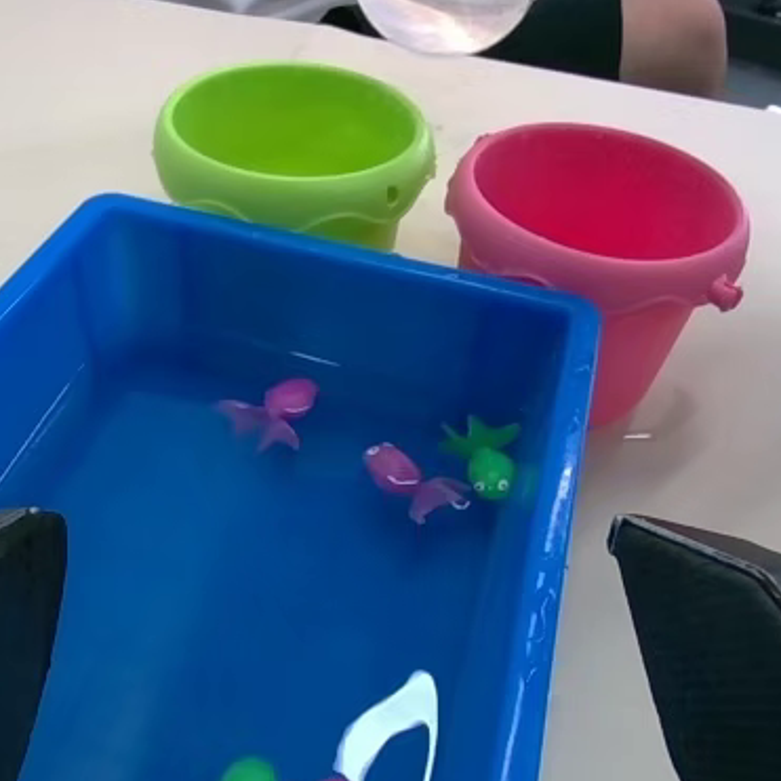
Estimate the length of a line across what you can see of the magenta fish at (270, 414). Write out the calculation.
True size ≈ 3.2 cm
Edges: (224, 414), (306, 414)
Size in pixels = 306 − 224 = 82 px
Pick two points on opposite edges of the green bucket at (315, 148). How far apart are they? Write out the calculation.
True size ≈ 10.9 cm
Edges: (161, 115), (430, 174)
Size in pixels = √((430 − 161)² + (174 − 115)²) = 275 px
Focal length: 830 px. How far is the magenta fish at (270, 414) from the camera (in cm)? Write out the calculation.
Distance from the camera = focal length × true size ÷ size in pixels = 830 × 3.2 ÷ 82 = 32.4 cm
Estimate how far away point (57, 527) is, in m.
0.100
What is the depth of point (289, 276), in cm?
30.0
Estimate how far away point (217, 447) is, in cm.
31.4
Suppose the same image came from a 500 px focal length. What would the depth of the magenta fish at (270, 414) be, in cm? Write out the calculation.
Distance from the camera = focal length × true size ÷ size in pixels = 500 × 3.2 ÷ 82 = 19.5 cm
